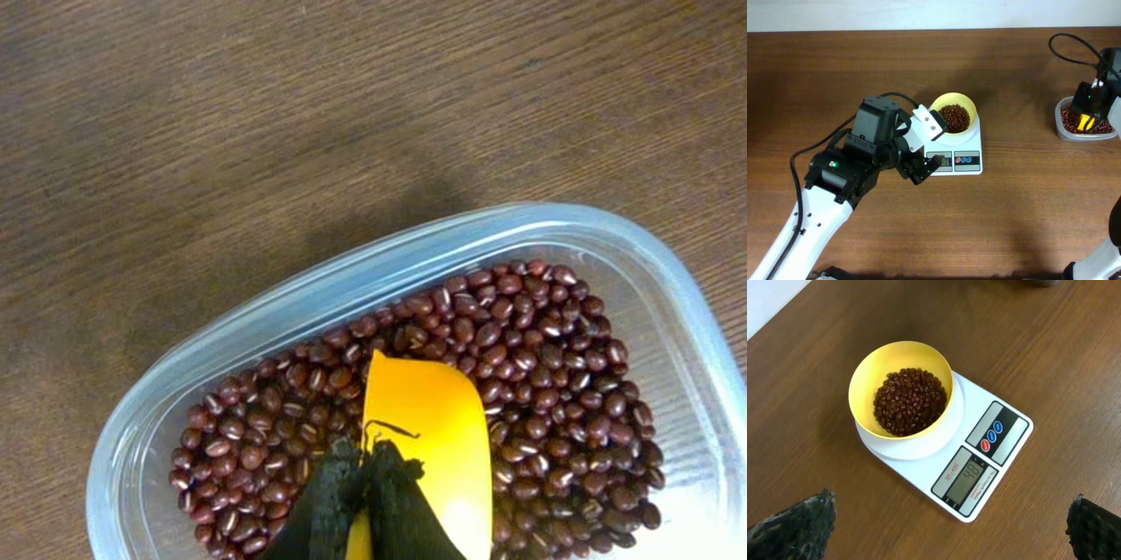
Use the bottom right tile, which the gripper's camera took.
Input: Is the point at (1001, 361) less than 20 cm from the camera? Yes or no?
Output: No.
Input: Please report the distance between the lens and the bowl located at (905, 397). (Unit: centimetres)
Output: 31.7 cm, roughly.
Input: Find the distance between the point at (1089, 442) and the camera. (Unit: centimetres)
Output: The point at (1089, 442) sits about 30.8 cm away.
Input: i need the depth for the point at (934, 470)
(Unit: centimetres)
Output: I'd estimate 31.0 cm.
